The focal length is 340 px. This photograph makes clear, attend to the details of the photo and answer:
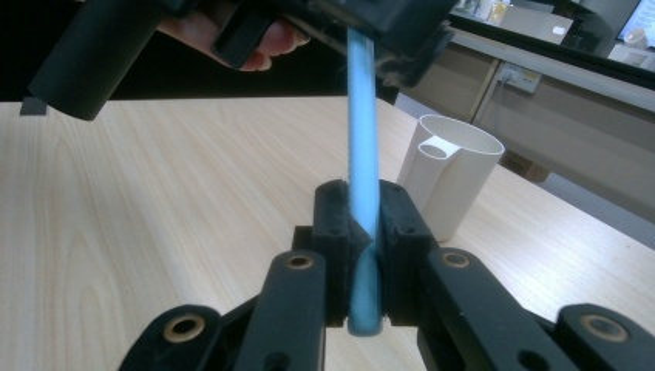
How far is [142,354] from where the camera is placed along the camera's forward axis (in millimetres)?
50

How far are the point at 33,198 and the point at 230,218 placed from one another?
0.144 m

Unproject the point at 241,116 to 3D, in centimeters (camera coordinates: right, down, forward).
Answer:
(-11.4, -9.2, 45.0)

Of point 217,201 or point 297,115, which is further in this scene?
point 297,115

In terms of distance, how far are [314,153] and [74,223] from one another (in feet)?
0.803

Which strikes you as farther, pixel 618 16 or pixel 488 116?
pixel 618 16

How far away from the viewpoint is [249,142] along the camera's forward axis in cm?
39.3

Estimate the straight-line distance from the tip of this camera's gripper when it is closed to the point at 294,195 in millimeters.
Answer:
217

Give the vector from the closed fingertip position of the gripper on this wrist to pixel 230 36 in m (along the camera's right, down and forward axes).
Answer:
(-0.056, -0.080, 0.053)

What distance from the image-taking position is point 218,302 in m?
0.210

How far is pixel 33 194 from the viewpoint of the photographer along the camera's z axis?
0.252 meters

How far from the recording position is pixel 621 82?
1.137 m

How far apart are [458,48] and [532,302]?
1.537m

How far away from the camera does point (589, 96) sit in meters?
1.247

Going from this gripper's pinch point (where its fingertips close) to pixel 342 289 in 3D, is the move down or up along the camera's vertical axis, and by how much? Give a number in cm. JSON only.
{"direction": "down", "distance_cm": 1.7}

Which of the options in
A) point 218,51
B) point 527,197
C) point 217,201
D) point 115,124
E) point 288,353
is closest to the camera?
point 288,353

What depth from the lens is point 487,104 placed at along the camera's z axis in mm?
1521

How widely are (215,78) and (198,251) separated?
1.345ft

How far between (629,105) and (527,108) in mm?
324

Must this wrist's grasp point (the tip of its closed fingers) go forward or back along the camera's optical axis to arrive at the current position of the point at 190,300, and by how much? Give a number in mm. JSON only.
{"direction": "forward", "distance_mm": 94}

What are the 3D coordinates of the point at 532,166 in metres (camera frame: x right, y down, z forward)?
(0.953, -0.089, 1.551)

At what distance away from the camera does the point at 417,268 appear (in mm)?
76

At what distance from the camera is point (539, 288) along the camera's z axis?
29.0 centimetres

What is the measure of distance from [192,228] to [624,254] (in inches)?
17.86

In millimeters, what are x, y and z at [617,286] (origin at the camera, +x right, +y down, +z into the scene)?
(276, 96, 317)

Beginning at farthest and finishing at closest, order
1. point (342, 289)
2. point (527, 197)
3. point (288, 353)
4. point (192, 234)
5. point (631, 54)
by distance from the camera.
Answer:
point (631, 54), point (527, 197), point (192, 234), point (342, 289), point (288, 353)

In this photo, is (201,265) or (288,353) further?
(201,265)
